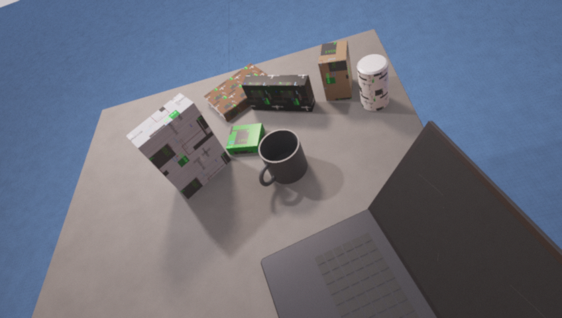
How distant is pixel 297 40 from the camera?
8.014 ft

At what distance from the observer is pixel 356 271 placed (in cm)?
59.6

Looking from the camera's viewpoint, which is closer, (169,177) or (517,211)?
(517,211)

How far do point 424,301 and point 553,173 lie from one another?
124.8cm

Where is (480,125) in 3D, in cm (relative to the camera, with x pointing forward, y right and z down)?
(162.1, 95.5, -16.1)

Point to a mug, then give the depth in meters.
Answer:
(280, 150), 0.800 meters

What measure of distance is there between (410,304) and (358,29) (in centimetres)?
213.1

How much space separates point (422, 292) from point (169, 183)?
621 mm

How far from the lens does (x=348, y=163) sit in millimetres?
748

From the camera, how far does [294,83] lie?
81.4 centimetres

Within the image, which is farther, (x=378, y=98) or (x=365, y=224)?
(x=378, y=98)

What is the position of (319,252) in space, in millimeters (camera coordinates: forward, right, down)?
(634, 71, 176)

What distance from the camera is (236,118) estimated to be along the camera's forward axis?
3.075 feet

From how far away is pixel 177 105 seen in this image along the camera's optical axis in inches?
27.63

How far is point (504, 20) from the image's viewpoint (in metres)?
1.99

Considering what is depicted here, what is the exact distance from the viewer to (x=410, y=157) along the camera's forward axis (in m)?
0.56

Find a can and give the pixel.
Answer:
(374,82)

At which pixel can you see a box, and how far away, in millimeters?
(280, 93), 848 millimeters

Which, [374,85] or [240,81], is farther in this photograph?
[240,81]

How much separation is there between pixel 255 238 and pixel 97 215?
17.55 inches
